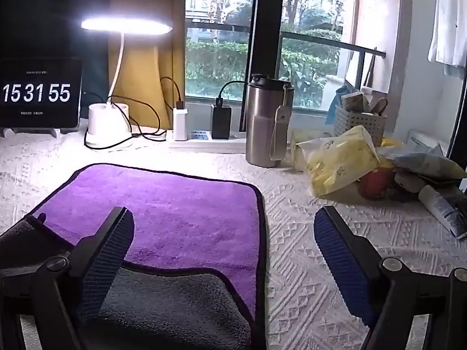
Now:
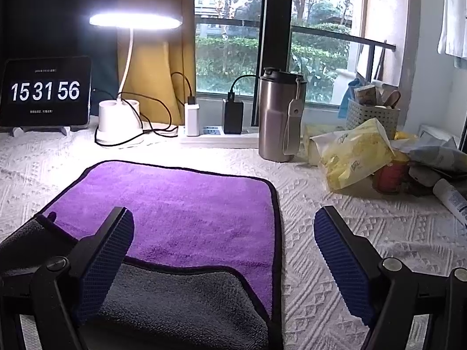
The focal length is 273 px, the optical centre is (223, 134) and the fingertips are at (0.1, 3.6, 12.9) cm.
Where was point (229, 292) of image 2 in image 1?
[213, 293]
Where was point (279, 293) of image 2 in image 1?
[263, 295]
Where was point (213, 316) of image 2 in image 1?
[197, 316]
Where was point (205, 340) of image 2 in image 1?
[189, 339]
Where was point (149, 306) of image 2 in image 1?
[135, 305]
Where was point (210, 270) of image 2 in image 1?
[195, 272]
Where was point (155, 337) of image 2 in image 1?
[141, 336]
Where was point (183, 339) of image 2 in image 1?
[168, 338]
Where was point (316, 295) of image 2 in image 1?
[299, 298]
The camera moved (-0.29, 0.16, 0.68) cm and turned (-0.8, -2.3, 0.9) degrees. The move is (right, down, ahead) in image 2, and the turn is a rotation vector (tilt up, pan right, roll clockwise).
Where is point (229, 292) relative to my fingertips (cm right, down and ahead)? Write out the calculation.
Same point in image 1: (213, 293)
Lens distortion: too large to triangulate
Depth by eye ≈ 19.3 cm
Right of the camera ≈ 0.5 cm
Down from the camera ≈ 12.7 cm
Offset = (right, down, depth) − fingertips = (0.5, 12.7, 19.3) − (0.1, 3.6, 12.9) = (0.4, 9.1, 6.4) cm
Between the fingers? no
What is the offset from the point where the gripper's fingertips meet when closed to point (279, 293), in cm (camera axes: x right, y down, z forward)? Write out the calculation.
Same point in image 1: (263, 295)
Lens distortion: too large to triangulate
Depth by eye ≈ 21.1 cm
Right of the camera ≈ 5.1 cm
Down from the camera ≈ 14.3 cm
Offset = (right, down, depth) − fingertips = (5.1, 14.3, 21.1) − (0.1, 3.6, 12.9) = (5.0, 10.7, 8.2) cm
Between the fingers? no
